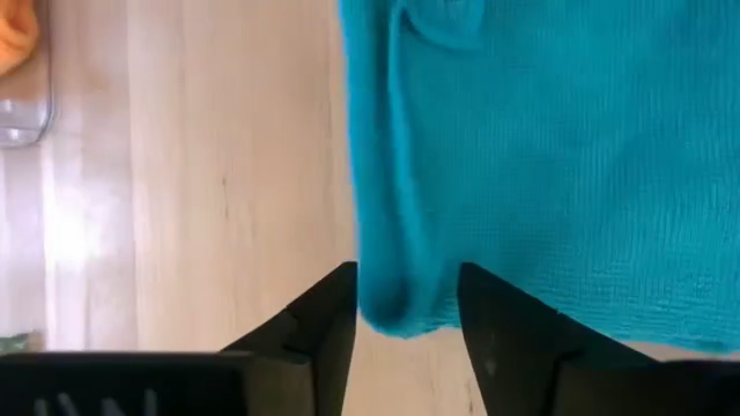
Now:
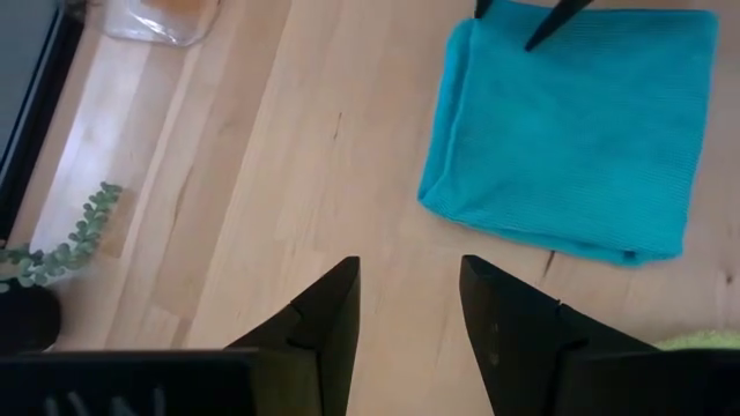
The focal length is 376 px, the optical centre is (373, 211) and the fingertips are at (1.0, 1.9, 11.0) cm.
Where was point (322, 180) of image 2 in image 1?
[229, 275]
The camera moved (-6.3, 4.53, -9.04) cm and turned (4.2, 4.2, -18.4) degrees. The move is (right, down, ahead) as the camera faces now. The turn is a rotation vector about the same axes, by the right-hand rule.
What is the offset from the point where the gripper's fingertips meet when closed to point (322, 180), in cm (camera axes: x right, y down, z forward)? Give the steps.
Same point in image 1: (229, 275)
Lens distortion: small
Without the rotation = (229, 275) rotated by (-4.2, -4.2, 18.4) degrees = (177, 250)
Disparity in x = 177 − 322 = -145 px
Pixels from centre = 177 − 373 = -196 px
Depth = (focal length × move right − pixels from centre × move ahead) / disparity = (376 × (-6.3) − (-196) × (-9.04)) / (-145) = (-2368.8 − 1771.84) / (-145) = -4140.64 / (-145) = 28.6 cm
Right of the camera = (x − centre x) × depth / focal length = (322 − 373) × 28.6 / 376 = -3.9 cm
Down from the camera = (y − centre y) × depth / focal length = (180 − 211) × 28.6 / 376 = -2.4 cm
From the fingertips = (right, down, depth) − fingertips = (-3.9, -2.4, 28.6) − (1.0, 1.9, 11.0) = (-4.9, -4.3, 17.6) cm
Would closing now pinch that exact spot? no
